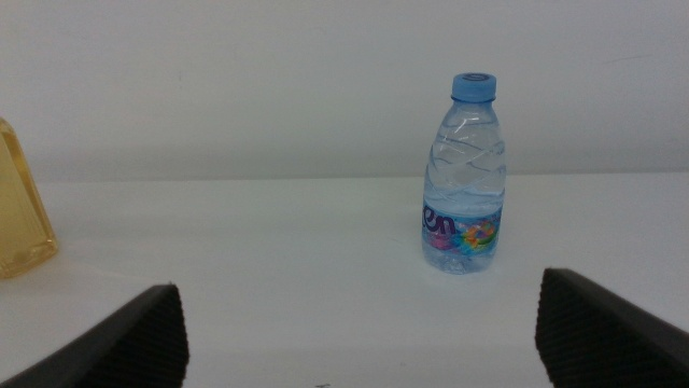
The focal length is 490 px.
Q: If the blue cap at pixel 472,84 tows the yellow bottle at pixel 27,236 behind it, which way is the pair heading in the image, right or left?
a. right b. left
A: a.
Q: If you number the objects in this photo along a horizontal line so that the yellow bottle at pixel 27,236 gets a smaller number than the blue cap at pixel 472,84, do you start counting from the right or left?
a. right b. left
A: b.
